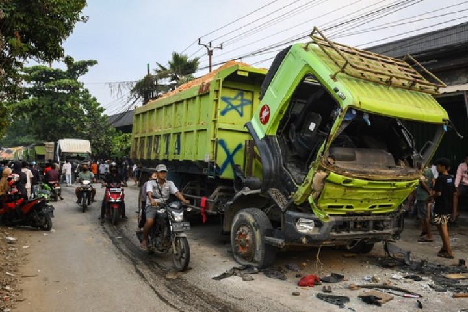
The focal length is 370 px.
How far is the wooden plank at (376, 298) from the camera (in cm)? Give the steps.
Endpoints: (360, 293), (392, 299)
Actual size ≈ 38.2 cm
Size in pixels = √((392 - 360)² + (299 - 293)²) = 33 px
Depth = focal length × actual size / size in pixels = 370 × 38.2 / 33 = 428.3 cm
